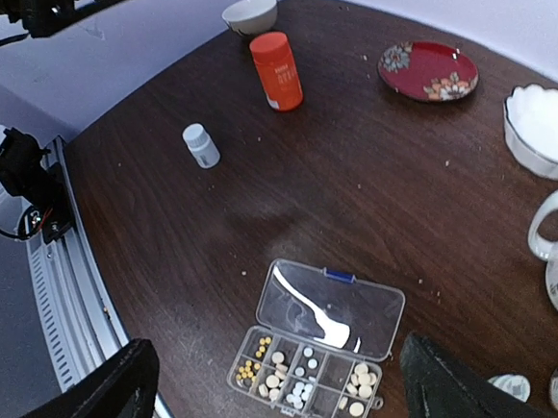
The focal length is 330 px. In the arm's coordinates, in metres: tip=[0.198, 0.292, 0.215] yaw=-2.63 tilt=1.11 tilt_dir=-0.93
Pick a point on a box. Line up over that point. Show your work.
Box: at (325, 311)
Going straight down, the gripper lands at: (336, 387)
Error right in the image ~ -0.004 m
Error up in the image ~ 0.072 m
Image right, in the arm's axes = (cos(yaw), sin(yaw)) = (cos(-2.63), sin(-2.63)) = (-0.872, -0.490)
Image up, in the arm's axes = (-sin(yaw), cos(yaw)) = (0.490, -0.872)
Move = error right * image right + error up * image up = -0.004 * (-0.872, -0.490) + 0.072 * (0.490, -0.872) = (0.039, -0.061) m
Target = tip + move = (0.198, 0.292) + (0.039, -0.061) = (0.237, 0.231) m
Distance to move = sqrt(0.039**2 + (-0.061)**2) = 0.072 m
Lined up before the move (within 0.02 m)? 0.072 >= 0.02, so no
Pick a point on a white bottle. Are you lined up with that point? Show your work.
White bottle: at (197, 139)
Going straight down, the gripper lands at: (336, 387)
Error right in the image ~ -0.139 m
Error up in the image ~ 0.284 m
Image right, in the arm's axes = (cos(yaw), sin(yaw)) = (cos(-2.63), sin(-2.63)) = (-0.872, -0.490)
Image up, in the arm's axes = (-sin(yaw), cos(yaw)) = (0.490, -0.872)
Move = error right * image right + error up * image up = -0.139 * (-0.872, -0.490) + 0.284 * (0.490, -0.872) = (0.260, -0.180) m
Target = tip + move = (0.198, 0.292) + (0.260, -0.180) = (0.458, 0.112) m
Distance to move = sqrt(0.260**2 + (-0.180)**2) = 0.316 m
Lined up (within 0.02 m)? 0.316 >= 0.02, so no
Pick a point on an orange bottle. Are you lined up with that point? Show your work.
Orange bottle: at (274, 61)
Going straight down, the gripper lands at: (336, 387)
Error right in the image ~ -0.026 m
Error up in the image ~ 0.363 m
Image right, in the arm's axes = (cos(yaw), sin(yaw)) = (cos(-2.63), sin(-2.63)) = (-0.872, -0.490)
Image up, in the arm's axes = (-sin(yaw), cos(yaw)) = (0.490, -0.872)
Move = error right * image right + error up * image up = -0.026 * (-0.872, -0.490) + 0.363 * (0.490, -0.872) = (0.201, -0.304) m
Target = tip + move = (0.198, 0.292) + (0.201, -0.304) = (0.399, -0.012) m
Distance to move = sqrt(0.201**2 + (-0.304)**2) = 0.364 m
Lined up (within 0.02 m)? 0.364 >= 0.02, so no
